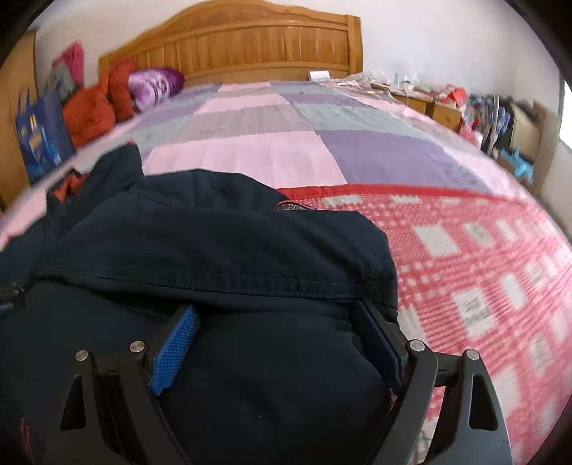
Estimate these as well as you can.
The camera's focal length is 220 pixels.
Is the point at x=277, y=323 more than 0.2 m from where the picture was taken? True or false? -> false
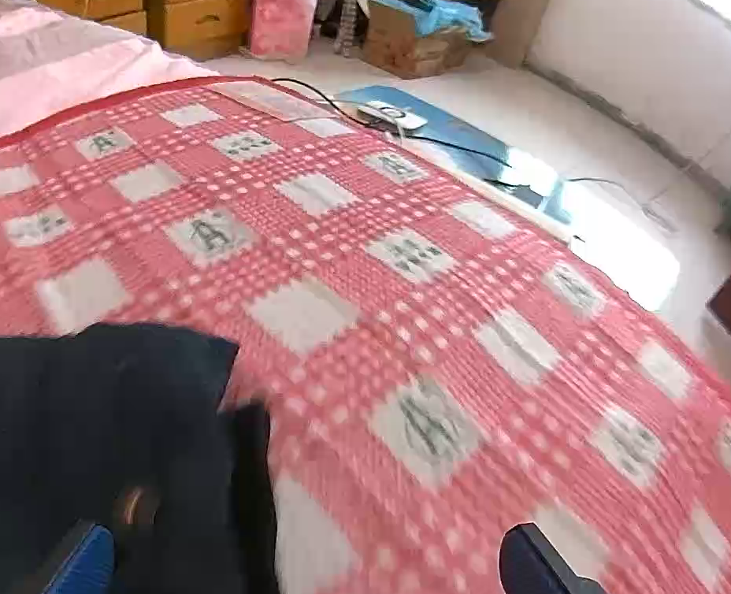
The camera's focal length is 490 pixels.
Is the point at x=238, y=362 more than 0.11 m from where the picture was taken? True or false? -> true
